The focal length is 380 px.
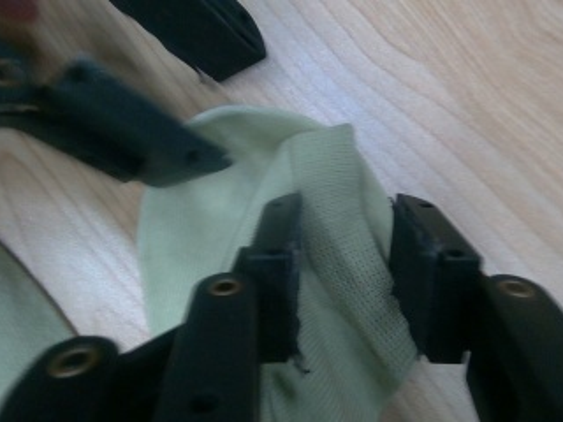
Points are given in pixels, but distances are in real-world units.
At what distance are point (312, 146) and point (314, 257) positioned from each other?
0.029 meters

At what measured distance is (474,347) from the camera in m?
0.065

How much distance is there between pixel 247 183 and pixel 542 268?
0.094m

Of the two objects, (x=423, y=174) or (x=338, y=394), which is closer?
(x=338, y=394)

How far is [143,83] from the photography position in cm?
13.2

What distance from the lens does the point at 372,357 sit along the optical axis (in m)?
0.089

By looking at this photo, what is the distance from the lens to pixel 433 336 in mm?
69

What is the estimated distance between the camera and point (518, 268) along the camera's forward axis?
113 millimetres

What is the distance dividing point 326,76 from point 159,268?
0.083 m

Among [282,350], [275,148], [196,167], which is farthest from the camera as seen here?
[275,148]

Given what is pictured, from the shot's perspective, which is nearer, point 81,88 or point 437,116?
point 81,88

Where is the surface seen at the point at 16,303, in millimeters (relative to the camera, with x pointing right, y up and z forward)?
(-73, -26, 111)

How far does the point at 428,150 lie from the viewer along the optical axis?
12.3 centimetres

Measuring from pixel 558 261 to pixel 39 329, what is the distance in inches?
5.99

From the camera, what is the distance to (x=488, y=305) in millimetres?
62

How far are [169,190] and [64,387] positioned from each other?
64 millimetres

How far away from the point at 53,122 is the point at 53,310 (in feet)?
0.187

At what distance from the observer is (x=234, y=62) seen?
0.383 ft

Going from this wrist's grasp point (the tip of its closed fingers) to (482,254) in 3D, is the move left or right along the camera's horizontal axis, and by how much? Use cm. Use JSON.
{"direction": "right", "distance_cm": 4.5}

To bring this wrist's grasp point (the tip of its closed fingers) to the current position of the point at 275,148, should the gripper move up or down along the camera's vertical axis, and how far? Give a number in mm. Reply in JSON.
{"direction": "up", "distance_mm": 24}

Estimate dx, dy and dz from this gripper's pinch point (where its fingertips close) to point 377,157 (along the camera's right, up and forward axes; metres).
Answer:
(0.014, 0.024, 0.012)

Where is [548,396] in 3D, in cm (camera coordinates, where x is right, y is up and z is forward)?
(3.2, -2.2, 4.4)

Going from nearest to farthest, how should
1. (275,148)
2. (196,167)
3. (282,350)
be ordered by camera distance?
1. (282,350)
2. (196,167)
3. (275,148)

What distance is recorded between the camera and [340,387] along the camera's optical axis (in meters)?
0.088

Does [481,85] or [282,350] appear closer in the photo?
[282,350]

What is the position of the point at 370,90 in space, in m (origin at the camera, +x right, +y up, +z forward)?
(0.031, 0.041, 0.129)

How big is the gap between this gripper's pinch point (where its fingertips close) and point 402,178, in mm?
29
